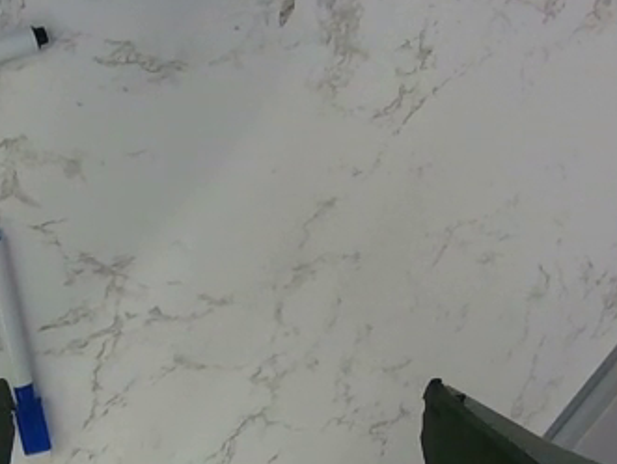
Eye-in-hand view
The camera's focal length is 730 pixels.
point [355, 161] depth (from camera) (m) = 0.367
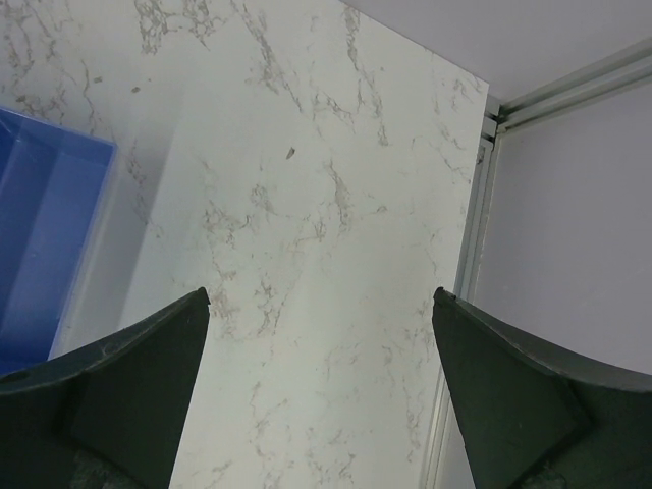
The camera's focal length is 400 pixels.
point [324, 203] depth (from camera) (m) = 0.395
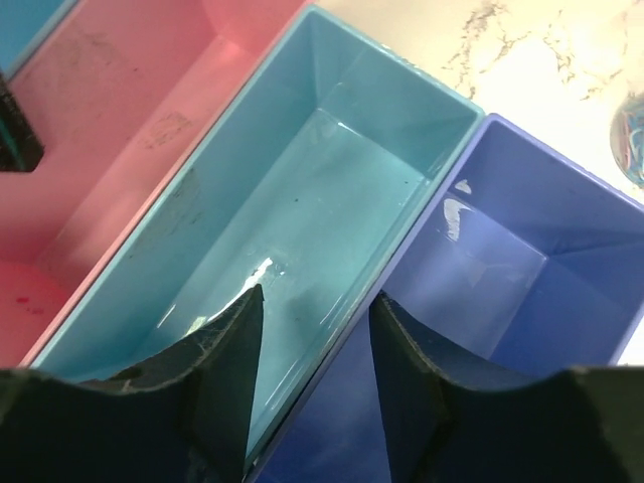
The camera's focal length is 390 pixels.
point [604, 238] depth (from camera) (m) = 0.153
